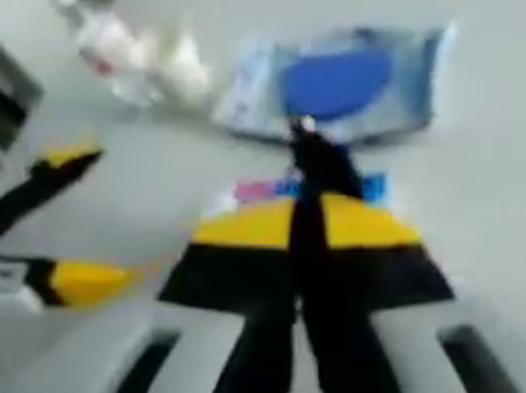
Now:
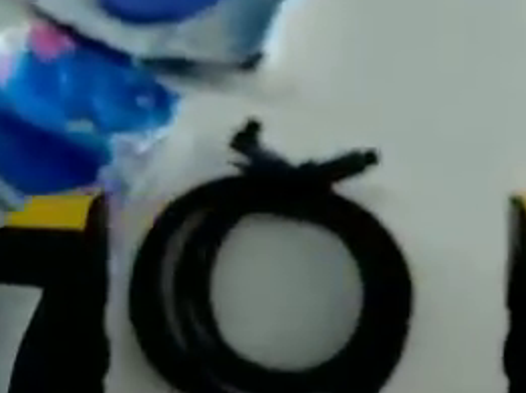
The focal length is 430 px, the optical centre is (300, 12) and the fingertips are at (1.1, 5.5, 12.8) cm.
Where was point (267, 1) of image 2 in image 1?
[420, 78]
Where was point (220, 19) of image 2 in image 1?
[391, 100]
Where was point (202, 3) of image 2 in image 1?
[372, 93]
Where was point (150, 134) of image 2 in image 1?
[380, 195]
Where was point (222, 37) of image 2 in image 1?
[398, 111]
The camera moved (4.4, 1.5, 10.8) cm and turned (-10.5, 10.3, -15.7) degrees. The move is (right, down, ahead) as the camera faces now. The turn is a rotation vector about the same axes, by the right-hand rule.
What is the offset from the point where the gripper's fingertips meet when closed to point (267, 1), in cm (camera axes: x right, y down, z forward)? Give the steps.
Same point in image 1: (420, 78)
Lens distortion: too large to triangulate
Estimated depth ≈ 23.4 cm
Right of the camera = (x - centre x) × depth / focal length = (267 - 300) × 23.4 / 430 = -1.8 cm
Down from the camera = (y - centre y) × depth / focal length = (1 - 12) × 23.4 / 430 = -0.6 cm
Offset = (right, down, depth) - fingertips = (-1.8, -0.6, 23.4) - (1.1, 5.5, 12.8) = (-2.9, -6.1, 10.6) cm
Would the fingertips close on that exact spot? no
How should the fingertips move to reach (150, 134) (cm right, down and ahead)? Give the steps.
Same point in image 1: (380, 195)
Lens distortion: too large to triangulate
Estimated depth ≈ 18.5 cm
Right of the camera ≈ -7.0 cm
Down from the camera ≈ 5.6 cm
Offset = (right, down, depth) - fingertips = (-7.0, 5.6, 18.5) - (1.1, 5.5, 12.8) = (-8.1, 0.1, 5.7) cm
Would the fingertips close on that exact spot? no
